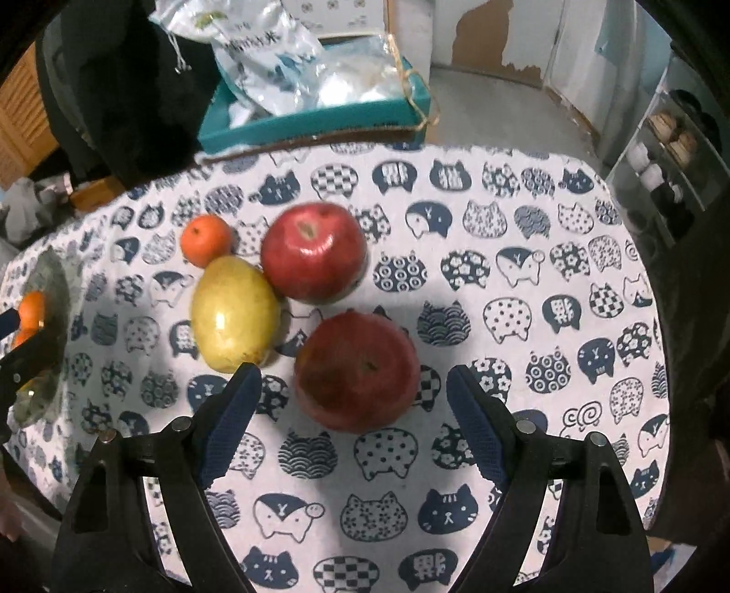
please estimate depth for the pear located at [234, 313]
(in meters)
~0.154 m.
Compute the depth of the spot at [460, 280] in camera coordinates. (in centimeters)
~20.8 cm.
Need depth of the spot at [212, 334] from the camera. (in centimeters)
~15.1 cm.
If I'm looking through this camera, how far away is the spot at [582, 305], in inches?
~7.0 in.
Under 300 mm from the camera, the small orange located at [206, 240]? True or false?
True.
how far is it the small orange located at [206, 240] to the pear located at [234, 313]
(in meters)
~0.080 m.
